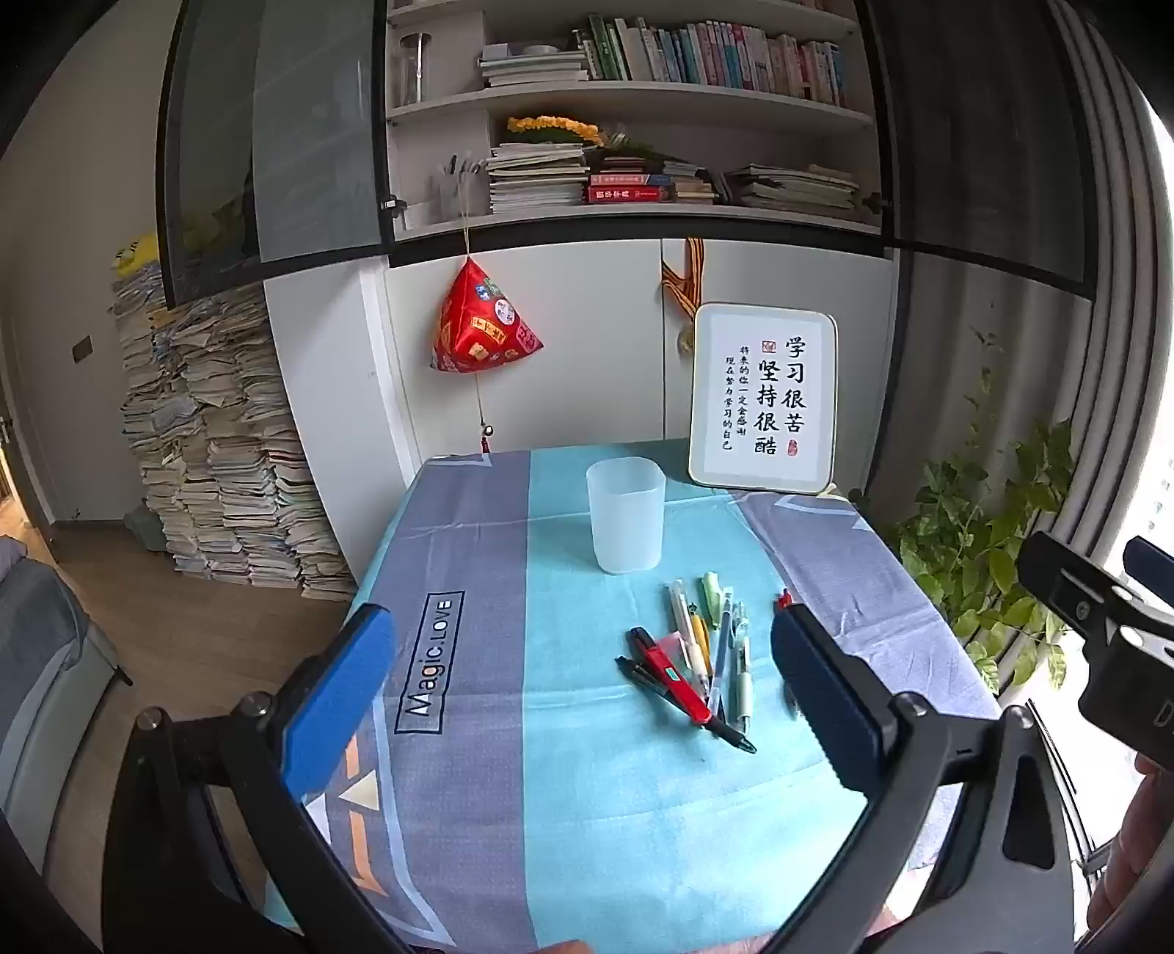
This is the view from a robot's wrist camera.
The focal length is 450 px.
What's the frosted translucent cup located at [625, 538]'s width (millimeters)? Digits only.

67

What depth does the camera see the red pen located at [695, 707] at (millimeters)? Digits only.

269

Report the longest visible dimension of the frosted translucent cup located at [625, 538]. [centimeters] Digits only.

11.1

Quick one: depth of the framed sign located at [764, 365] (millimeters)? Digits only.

529

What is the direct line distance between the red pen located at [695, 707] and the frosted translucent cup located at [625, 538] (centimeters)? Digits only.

17.9

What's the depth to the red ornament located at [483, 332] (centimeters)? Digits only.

66.3

